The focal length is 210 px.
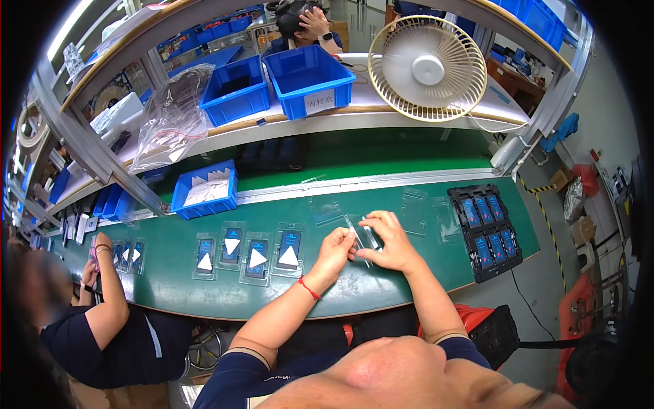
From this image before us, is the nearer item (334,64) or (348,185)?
(334,64)

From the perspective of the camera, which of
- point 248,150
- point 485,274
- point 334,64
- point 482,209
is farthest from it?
point 248,150

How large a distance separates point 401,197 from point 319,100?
32.0cm

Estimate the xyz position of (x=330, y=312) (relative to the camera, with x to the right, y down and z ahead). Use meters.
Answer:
(0.011, 0.213, 0.393)

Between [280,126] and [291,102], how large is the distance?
0.262ft

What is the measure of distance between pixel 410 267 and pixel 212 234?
1.547 ft

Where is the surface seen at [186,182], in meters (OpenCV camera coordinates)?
(-0.417, -0.075, 0.530)

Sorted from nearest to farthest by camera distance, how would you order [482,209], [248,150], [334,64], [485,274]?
[334,64], [485,274], [482,209], [248,150]

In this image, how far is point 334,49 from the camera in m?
0.706

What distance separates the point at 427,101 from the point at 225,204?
511mm

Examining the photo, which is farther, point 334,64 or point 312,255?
point 312,255

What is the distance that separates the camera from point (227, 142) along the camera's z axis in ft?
1.269

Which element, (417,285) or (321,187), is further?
(321,187)

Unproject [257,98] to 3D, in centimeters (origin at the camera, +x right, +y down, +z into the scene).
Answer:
(-12.3, -19.9, 33.0)

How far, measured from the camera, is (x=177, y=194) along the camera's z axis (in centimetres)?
48.6

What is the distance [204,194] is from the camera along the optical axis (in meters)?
0.513

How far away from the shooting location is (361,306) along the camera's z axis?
400mm

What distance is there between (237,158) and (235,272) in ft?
1.110

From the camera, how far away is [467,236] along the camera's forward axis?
446 millimetres

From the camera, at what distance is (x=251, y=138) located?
1.276 ft

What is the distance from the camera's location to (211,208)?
0.488 meters

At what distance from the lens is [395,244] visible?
14.74 inches

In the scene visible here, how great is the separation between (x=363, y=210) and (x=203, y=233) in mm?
422
